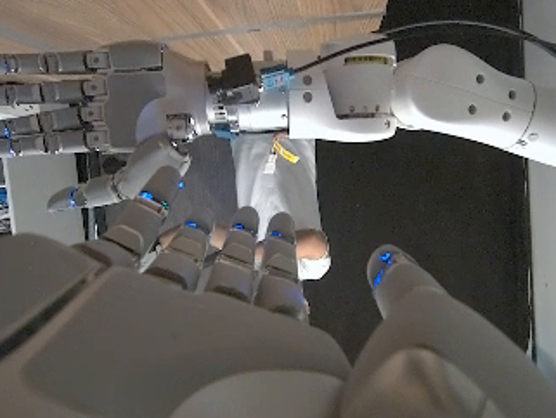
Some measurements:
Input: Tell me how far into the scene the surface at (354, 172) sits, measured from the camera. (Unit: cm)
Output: 171.3 centimetres
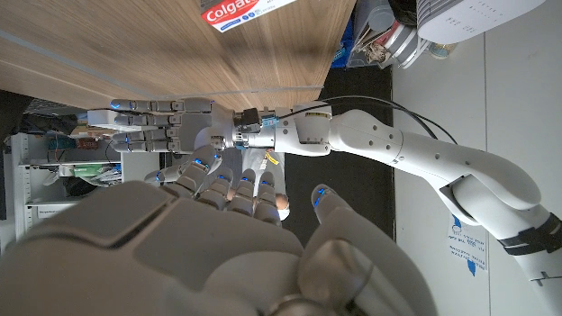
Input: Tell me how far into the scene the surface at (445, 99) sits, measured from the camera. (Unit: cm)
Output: 121.8 centimetres
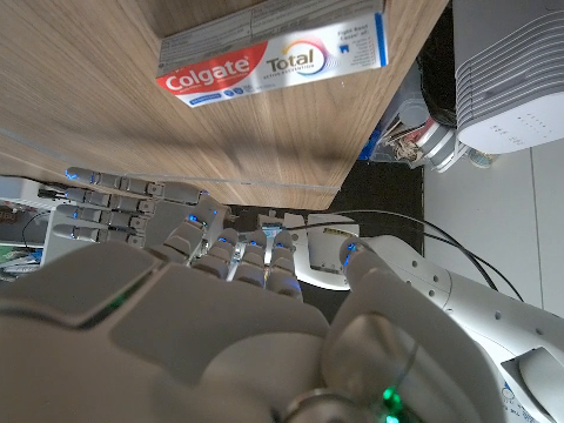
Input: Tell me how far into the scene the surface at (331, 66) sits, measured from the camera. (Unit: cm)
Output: 14.8 centimetres
